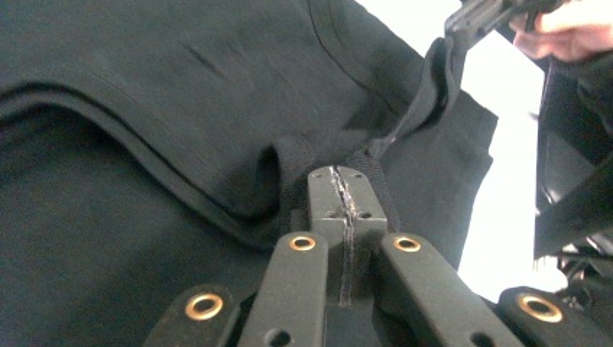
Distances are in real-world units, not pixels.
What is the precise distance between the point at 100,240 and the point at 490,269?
0.794 feet

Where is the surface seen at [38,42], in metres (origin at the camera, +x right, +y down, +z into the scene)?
(-0.140, -0.068, 0.162)

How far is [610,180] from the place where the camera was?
400 mm

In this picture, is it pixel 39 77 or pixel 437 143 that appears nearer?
pixel 39 77

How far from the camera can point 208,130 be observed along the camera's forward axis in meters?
0.179

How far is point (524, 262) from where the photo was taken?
24.4cm

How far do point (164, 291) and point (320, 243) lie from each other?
92 mm

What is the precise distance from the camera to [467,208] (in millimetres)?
240

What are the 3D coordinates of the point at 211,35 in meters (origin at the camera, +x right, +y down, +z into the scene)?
(-0.065, -0.094, 0.213)

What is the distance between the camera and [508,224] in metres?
0.259

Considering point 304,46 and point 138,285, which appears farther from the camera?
point 304,46

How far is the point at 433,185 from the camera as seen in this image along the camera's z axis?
236 millimetres

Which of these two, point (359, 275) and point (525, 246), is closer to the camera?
point (359, 275)

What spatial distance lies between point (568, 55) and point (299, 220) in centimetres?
33.7

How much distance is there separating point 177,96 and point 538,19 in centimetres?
27.8

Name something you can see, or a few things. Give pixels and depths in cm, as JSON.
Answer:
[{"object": "black cloth", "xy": [145, 109], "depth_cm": 16.7}]

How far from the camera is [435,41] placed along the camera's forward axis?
0.734 ft

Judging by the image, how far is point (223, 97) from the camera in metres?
0.194
